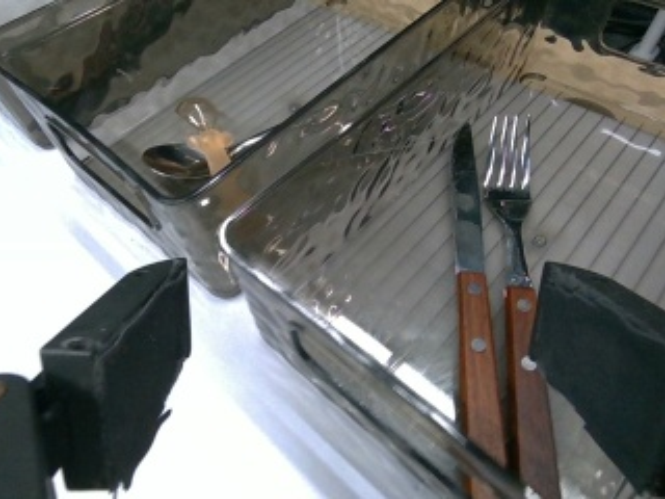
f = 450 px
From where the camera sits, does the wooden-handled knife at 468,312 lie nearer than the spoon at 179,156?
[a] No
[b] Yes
[b]
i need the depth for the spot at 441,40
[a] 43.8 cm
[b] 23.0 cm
[b]
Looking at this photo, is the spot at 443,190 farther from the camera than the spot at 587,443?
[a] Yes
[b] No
[a]
